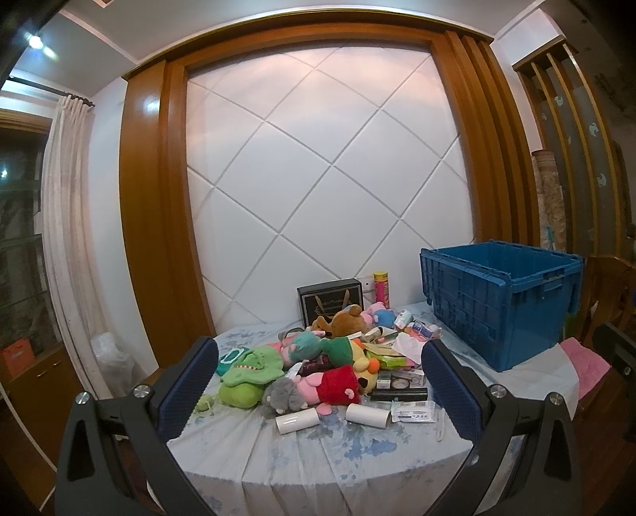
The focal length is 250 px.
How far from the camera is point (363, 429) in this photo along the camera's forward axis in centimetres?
47.7

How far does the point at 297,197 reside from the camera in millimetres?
1149

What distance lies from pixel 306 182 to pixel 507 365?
111.9 centimetres

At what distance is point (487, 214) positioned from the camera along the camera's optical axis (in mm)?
1043

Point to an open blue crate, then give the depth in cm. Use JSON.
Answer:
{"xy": [501, 302], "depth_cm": 46.6}

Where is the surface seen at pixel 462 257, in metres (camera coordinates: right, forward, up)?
(0.673, 0.994, 0.055)

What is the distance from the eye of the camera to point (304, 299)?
105.6cm

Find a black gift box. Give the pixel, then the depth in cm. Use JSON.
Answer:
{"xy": [330, 302], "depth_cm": 107.4}

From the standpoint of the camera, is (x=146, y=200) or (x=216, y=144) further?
(x=216, y=144)

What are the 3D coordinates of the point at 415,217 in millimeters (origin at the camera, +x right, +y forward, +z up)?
(504, 1164, 265)

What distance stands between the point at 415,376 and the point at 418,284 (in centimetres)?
71.5

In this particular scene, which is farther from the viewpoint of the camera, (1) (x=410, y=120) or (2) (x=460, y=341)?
(1) (x=410, y=120)

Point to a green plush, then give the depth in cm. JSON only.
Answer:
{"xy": [249, 367], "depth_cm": 63.1}

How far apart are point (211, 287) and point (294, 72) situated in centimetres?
127.2

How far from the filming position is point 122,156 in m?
0.918

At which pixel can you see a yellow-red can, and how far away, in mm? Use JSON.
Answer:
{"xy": [382, 290], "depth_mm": 1105}

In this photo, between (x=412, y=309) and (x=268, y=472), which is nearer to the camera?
(x=268, y=472)

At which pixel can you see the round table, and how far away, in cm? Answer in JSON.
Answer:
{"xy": [318, 457], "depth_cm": 41.0}

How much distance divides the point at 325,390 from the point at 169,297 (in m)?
0.941

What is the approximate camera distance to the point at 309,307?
106.5cm

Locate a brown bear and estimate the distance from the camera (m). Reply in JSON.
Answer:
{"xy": [344, 322], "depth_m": 0.767}

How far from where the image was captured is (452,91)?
3.081ft

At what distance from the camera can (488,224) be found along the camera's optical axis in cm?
105.1
